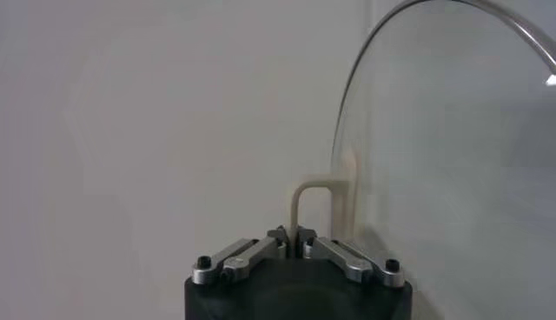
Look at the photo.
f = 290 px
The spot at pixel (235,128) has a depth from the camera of 23.8 inches.
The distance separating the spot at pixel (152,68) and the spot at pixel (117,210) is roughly 12.9 inches.
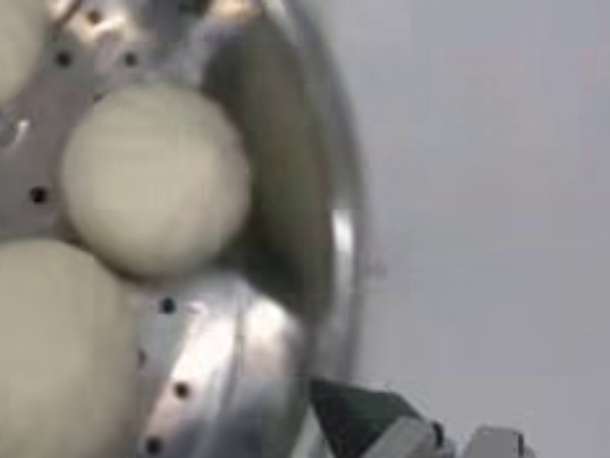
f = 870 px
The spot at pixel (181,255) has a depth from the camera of 12.3 inches.
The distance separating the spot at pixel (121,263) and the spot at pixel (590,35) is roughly 11.7 inches.
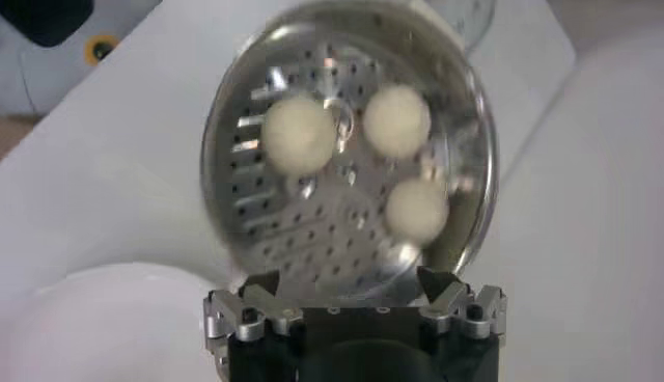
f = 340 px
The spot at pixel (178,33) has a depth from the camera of 17.3 inches.
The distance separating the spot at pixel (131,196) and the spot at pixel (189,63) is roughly 7.4 inches.
